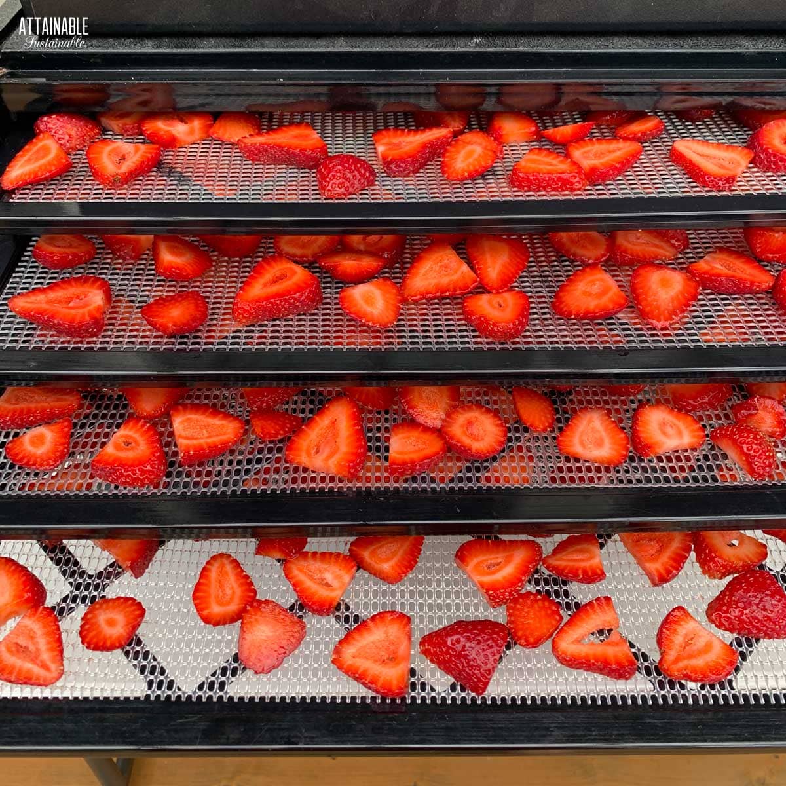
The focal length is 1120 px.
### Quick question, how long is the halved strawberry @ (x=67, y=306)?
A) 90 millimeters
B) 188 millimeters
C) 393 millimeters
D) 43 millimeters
D)

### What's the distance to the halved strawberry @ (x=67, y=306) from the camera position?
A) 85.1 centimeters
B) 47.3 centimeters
B)

